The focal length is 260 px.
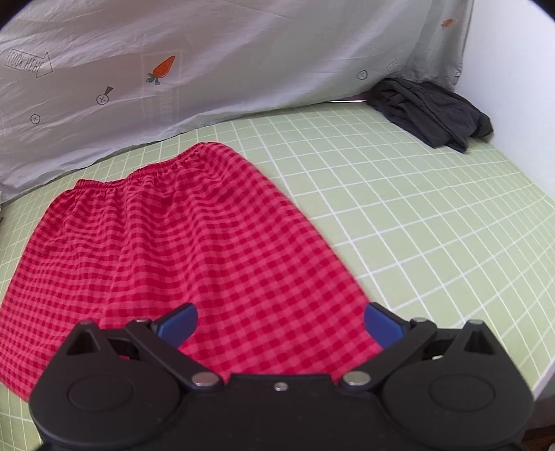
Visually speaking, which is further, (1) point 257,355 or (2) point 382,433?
(1) point 257,355

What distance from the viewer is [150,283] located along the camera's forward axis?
0.232 m

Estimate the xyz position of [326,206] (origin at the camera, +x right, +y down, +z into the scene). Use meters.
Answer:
(0.057, -0.044, 0.333)

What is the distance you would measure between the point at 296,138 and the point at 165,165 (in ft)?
0.779

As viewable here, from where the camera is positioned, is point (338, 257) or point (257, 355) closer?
point (257, 355)

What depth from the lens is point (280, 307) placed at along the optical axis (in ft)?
0.760

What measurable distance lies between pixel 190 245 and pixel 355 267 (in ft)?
0.604

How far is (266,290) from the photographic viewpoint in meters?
0.244

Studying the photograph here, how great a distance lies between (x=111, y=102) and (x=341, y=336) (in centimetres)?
57.7

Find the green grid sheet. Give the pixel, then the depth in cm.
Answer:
[433, 222], 31.4 cm

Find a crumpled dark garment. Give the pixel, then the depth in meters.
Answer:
(430, 112), 0.461 meters

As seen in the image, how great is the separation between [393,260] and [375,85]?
503mm

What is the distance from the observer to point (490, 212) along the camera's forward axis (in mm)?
329

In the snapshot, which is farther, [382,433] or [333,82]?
[333,82]

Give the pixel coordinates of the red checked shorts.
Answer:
[179,249]

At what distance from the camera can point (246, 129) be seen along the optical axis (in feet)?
1.578

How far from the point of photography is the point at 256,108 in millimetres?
505

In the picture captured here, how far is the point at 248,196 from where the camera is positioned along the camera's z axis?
0.315m

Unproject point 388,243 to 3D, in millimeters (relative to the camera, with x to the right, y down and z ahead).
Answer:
(126, 4, 291)

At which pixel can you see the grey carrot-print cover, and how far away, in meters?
(242, 52), 0.398 meters

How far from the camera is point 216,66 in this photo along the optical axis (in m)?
0.409
